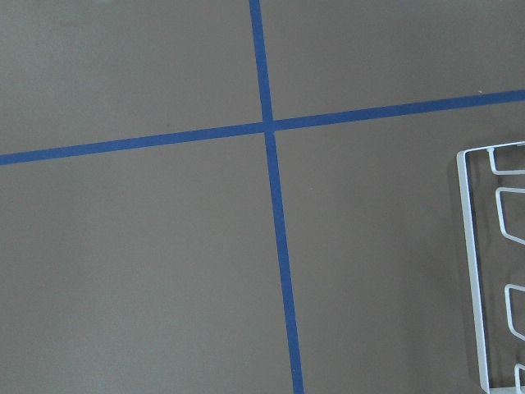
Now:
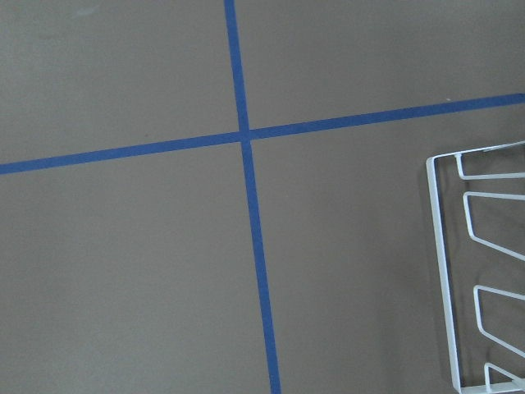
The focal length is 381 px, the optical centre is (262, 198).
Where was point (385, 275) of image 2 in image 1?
[411, 272]
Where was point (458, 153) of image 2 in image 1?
[491, 148]
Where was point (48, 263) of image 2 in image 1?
[68, 254]
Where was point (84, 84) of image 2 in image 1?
[106, 72]
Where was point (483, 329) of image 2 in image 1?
[514, 329]
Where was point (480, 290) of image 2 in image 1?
[511, 289]
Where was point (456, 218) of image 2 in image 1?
[487, 215]
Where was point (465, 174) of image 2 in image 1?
[498, 169]
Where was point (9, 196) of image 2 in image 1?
[29, 185]
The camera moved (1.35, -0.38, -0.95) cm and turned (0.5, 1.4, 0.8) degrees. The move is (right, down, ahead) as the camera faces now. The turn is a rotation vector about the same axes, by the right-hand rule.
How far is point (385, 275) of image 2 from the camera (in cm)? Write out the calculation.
Same point in image 1: (411, 272)
Lens distortion: small
Without the rotation = (411, 272) rotated by (-0.5, -1.4, -0.8) degrees = (402, 273)
Disparity in x = 402 − 385 = 17 px
Pixels from centre = 402 − 262 = 140 px
Depth = (focal length × move right − pixels from centre × move ahead) ÷ disparity = (381 × 1.35 − 140 × (-0.95)) ÷ 17 = (514.35 − (-133)) ÷ 17 = 647.35 ÷ 17 = 38.1 cm
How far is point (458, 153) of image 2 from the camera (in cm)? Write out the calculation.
Same point in image 1: (491, 148)
Lens distortion: small
Without the rotation = (491, 148) rotated by (-0.5, -1.4, -0.8) degrees = (478, 149)
Disparity in x = 478 − 458 = 20 px
Pixels from centre = 478 − 262 = 216 px
Depth = (focal length × move right − pixels from centre × move ahead) ÷ disparity = (381 × 1.35 − 216 × (-0.95)) ÷ 20 = (514.35 − (-205.2)) ÷ 20 = 719.55 ÷ 20 = 36.0 cm
